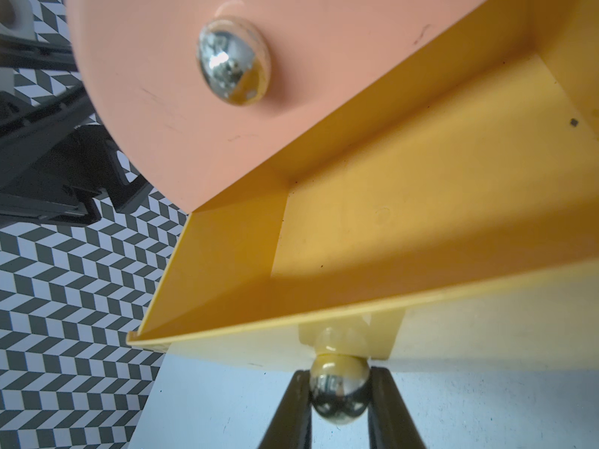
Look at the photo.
Input: Which one is more distant from the lens: the yellow drawer knob near (339, 397) or the spot at (29, 431)? Reply in plain English.
Output: The farther one is the spot at (29, 431).
Input: Along the viewing direction, how far away is the spot at (175, 66)? Reply in plain English.
Output: Looks like 8.9 cm.
Input: From the camera, how far is the spot at (99, 14)? Reply in plain English.
Output: The depth is 8.2 cm.
Input: Of the two, the spot at (113, 370) and the spot at (300, 427), which is closest to the camera? Reply in plain English.
Output: That's the spot at (300, 427).
Input: Depth estimate for the spot at (330, 38), please. Reply in plain English.
Output: 7.3 cm, roughly.
Input: Under 13 cm from the camera, the spot at (339, 87)?
Output: yes
Input: Can you estimate how far the spot at (29, 431) is from the yellow drawer knob near (339, 397)? Reply in plain English.
Output: That's roughly 60.4 cm.
Input: What's the length of the vector from the spot at (99, 14) to the spot at (300, 427)? Reply in plain English.
Output: That's roughly 12.4 cm.
